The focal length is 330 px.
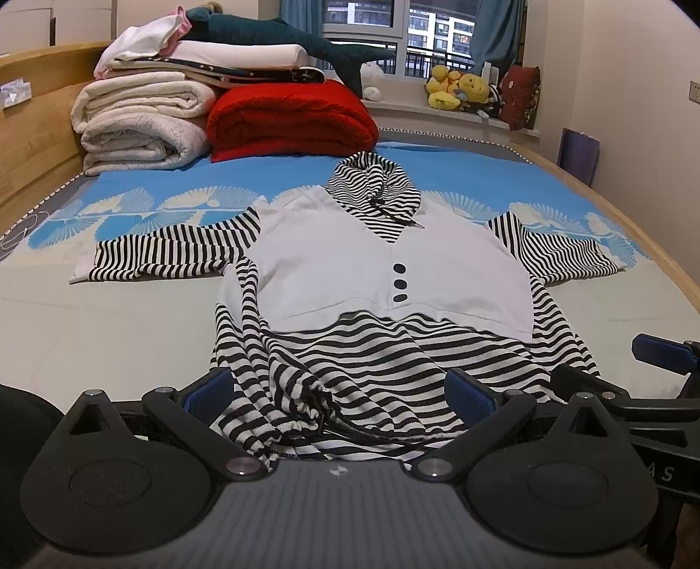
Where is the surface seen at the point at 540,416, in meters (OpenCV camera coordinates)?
(0.060, 0.037, 0.080)

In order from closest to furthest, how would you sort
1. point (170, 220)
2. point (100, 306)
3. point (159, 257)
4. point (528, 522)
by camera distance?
1. point (528, 522)
2. point (100, 306)
3. point (159, 257)
4. point (170, 220)

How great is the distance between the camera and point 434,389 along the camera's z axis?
0.326 m

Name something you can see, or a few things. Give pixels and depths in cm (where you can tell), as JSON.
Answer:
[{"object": "bed", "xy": [88, 332], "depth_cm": 36.7}, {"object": "plush shark", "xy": [297, 42], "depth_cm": 92.3}, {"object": "striped hoodie", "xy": [385, 272], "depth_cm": 50.7}, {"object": "dark cord", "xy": [323, 415]}, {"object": "red blanket", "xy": [293, 117], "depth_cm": 91.2}]

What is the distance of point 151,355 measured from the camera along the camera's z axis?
35.1 centimetres

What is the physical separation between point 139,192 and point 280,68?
61.2 centimetres

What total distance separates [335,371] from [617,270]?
0.709m

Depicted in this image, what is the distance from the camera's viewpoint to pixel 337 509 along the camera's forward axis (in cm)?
4.8

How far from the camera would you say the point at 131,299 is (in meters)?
0.433

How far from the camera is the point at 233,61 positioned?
866 mm

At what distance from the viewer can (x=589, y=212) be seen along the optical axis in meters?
0.828

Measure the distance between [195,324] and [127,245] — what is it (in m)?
0.274

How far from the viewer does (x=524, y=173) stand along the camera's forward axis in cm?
108.4

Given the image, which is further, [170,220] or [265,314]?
[170,220]

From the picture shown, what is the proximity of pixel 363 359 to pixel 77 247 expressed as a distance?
67.4 cm

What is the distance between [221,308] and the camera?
376mm

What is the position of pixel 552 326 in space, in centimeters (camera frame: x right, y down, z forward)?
(30.2, 5.0, 39.3)
